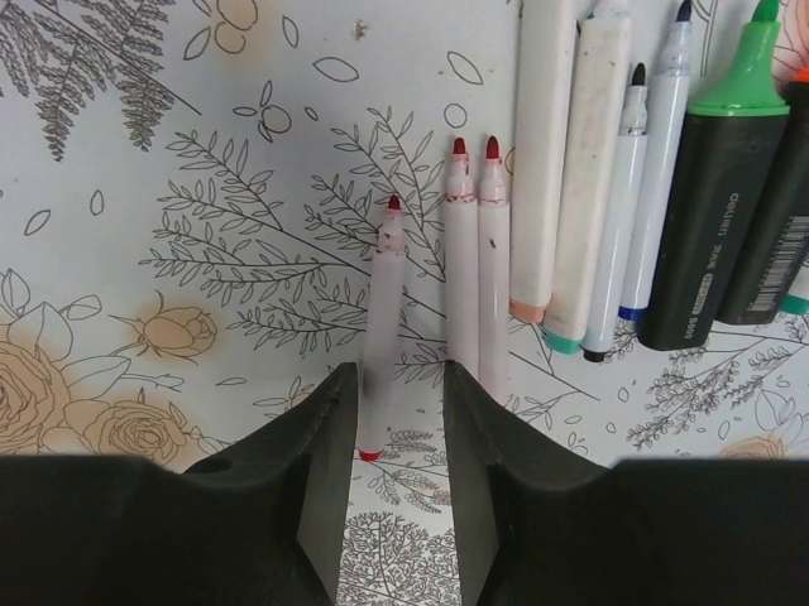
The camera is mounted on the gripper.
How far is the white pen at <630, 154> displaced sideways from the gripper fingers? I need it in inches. right by 2.4
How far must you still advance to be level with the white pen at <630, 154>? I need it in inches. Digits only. 1.4
